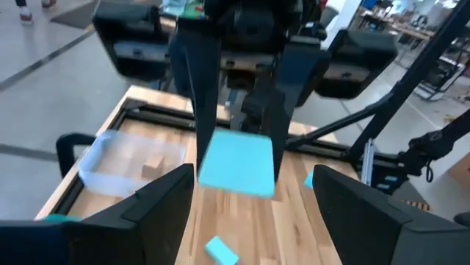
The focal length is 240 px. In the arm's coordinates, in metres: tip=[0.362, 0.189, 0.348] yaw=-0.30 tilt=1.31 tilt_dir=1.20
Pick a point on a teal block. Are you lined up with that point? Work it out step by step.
Teal block: pixel (237, 168)
Where the gripper would land, going straight down: (258, 176)
Offset right in the picture ≈ -0.011 m
Offset up in the picture ≈ -0.004 m
Picture right, in the arm's axes = (cos(yaw), sin(yaw)) = (cos(-0.30), sin(-0.30)) = (0.955, -0.296)
Picture up, in the arm's axes = (-sin(yaw), cos(yaw)) = (0.296, 0.955)
Move = offset right * picture right + offset up * picture up = -0.011 * (0.955, -0.296) + (-0.004) * (0.296, 0.955) = (-0.012, -0.001) m
Target = tip + move = (0.362, 0.189) + (-0.012, -0.001) = (0.350, 0.188) m
Distance to move = sqrt((-0.012)^2 + (-0.001)^2) = 0.012 m
Lined up (within 0.02 m)? 0.012 < 0.02, so yes
